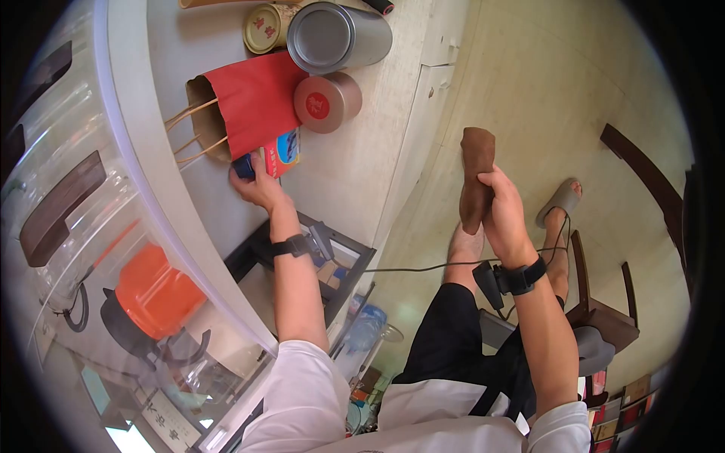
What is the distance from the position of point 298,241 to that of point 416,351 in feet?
1.19

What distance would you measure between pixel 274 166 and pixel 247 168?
0.187ft

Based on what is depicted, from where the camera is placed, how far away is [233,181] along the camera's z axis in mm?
421

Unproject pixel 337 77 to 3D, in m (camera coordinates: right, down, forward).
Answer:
(-0.017, -0.262, 0.351)

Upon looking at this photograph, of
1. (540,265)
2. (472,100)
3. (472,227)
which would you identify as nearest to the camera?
(540,265)

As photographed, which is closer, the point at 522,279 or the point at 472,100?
the point at 522,279

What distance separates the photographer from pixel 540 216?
0.67 m

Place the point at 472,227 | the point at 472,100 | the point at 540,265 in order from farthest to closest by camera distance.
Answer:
1. the point at 472,100
2. the point at 472,227
3. the point at 540,265

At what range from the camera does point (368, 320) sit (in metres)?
1.64

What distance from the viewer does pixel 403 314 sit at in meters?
1.74

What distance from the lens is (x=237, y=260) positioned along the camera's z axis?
55.0 cm

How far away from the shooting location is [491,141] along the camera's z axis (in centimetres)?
25.9

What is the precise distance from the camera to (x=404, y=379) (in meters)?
0.42

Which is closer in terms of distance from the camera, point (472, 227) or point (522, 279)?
point (522, 279)

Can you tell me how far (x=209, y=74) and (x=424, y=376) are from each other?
2.090 ft

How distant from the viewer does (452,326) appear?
0.43 metres

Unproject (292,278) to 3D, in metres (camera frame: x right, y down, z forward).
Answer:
(-0.083, 0.082, 0.343)

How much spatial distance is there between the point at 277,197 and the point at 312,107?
0.17 meters

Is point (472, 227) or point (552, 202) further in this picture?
point (552, 202)

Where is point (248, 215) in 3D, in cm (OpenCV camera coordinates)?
(-24.1, -2.3, 53.0)

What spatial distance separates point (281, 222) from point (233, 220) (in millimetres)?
214

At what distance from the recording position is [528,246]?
0.731 feet

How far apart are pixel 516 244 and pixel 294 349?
0.32m
